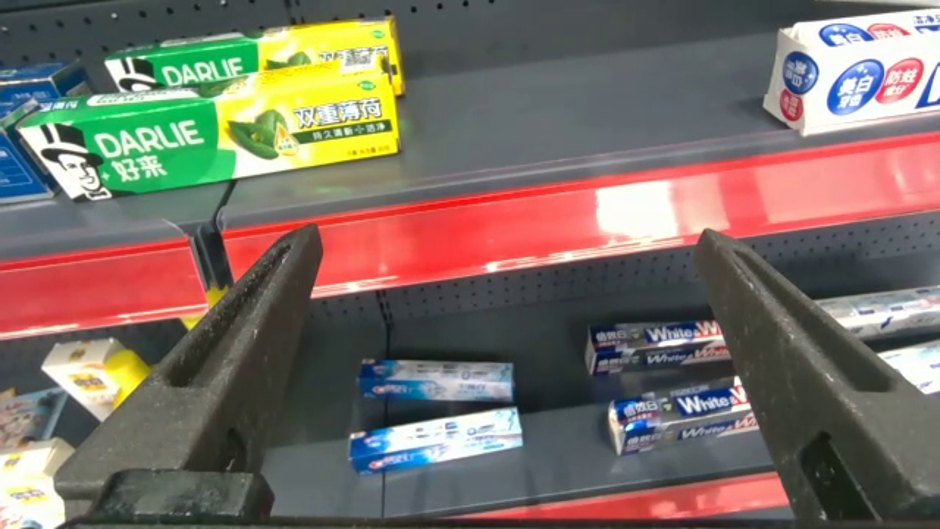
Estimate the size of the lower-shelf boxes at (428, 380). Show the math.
True span ≈ 19.3 cm
Endpoints: (359, 379), (513, 383)
Apparent span = √((513 - 359)² + (383 - 379)²) = 154 px
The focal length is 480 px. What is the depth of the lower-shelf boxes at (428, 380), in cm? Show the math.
Distance from the camera = focal length × true span / apparent span = 480 × 19.3 / 154 = 60.2 cm
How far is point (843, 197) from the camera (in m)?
0.261
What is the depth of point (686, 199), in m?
0.253
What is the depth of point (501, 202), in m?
0.245
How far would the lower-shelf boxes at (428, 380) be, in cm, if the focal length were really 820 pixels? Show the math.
Distance from the camera = focal length × true span / apparent span = 820 × 19.3 / 154 = 102.8 cm
